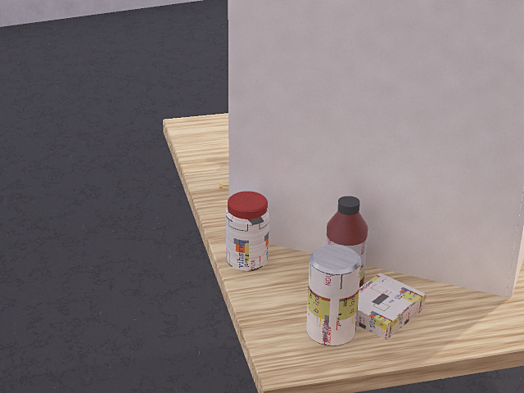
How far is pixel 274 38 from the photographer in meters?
1.40

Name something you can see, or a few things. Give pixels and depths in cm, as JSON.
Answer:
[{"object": "jar", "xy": [247, 231], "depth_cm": 146.7}, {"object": "can", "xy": [333, 295], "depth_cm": 131.7}]

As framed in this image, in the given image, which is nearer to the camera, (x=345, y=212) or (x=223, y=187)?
(x=345, y=212)

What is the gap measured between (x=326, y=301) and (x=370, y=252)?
0.690ft

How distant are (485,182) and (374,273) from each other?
224 mm

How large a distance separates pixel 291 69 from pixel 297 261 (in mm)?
295

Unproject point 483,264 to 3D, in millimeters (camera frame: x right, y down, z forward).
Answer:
(310, 95, 1452)

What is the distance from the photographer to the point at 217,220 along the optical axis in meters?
1.63

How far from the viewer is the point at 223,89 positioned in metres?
3.71

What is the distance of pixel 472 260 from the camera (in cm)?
145.6

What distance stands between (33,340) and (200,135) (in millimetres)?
860

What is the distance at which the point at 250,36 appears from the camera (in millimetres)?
1416

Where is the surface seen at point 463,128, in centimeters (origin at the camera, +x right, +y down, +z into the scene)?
(26.5, -8.9, 136.5)

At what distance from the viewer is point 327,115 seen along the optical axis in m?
1.43

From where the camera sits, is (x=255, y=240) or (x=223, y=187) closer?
(x=255, y=240)

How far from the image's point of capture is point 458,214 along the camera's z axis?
142.8 cm

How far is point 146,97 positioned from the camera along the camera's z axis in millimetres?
3649

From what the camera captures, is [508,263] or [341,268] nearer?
[341,268]
